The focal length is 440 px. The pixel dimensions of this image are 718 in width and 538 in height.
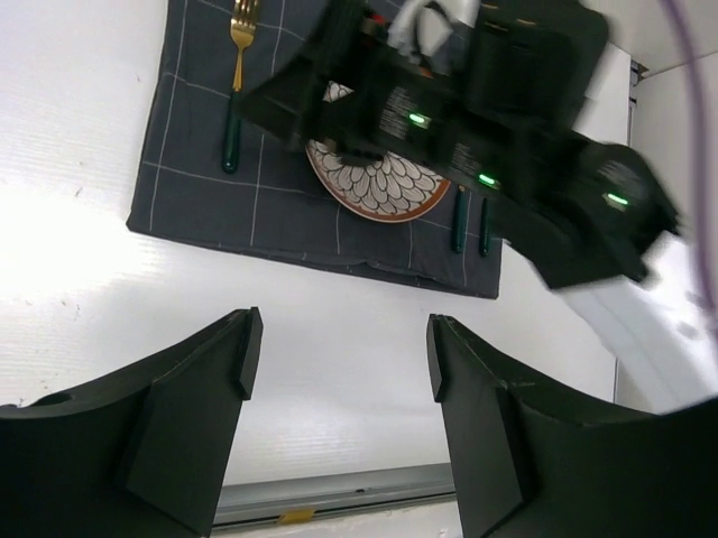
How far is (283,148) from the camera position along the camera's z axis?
1.543 ft

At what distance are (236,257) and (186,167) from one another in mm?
99

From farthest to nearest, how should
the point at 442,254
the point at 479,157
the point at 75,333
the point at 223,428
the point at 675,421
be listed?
the point at 442,254 > the point at 75,333 > the point at 479,157 > the point at 223,428 > the point at 675,421

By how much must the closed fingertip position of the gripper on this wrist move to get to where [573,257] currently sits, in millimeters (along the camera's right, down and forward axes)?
(127, -26, 97)

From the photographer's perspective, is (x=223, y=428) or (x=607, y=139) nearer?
(x=223, y=428)

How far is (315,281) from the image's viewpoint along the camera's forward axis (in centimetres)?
49.4

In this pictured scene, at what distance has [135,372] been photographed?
9.2 cm

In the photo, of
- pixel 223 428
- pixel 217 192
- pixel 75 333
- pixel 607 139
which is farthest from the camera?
pixel 607 139

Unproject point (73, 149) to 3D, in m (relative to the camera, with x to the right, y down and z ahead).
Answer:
(-0.253, -0.109, 0.386)

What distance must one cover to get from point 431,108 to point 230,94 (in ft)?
0.843

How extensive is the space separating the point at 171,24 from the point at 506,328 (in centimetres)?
55.1

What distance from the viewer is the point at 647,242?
0.791 feet

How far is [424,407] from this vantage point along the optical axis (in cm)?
56.2

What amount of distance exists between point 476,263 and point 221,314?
1.110 feet

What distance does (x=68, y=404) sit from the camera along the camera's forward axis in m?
0.072

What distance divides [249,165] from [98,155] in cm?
13.6

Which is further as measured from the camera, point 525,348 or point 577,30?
point 525,348

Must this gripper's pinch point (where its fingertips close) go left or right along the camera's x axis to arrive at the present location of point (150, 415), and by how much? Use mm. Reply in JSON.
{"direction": "left", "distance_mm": 32}

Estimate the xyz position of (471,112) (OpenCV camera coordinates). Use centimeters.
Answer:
(6.7, -9.6, 26.3)

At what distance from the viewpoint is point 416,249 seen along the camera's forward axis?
54.1 cm

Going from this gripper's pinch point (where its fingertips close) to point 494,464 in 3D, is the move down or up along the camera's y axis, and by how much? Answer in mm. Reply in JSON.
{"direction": "down", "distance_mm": 20}

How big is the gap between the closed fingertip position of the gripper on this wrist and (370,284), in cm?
37.8

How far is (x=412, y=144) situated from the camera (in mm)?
293

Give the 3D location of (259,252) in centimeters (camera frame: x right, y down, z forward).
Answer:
(-10.3, -2.1, 45.6)

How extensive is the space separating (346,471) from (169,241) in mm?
320

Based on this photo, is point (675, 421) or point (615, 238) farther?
point (615, 238)

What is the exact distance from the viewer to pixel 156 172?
41.0 centimetres
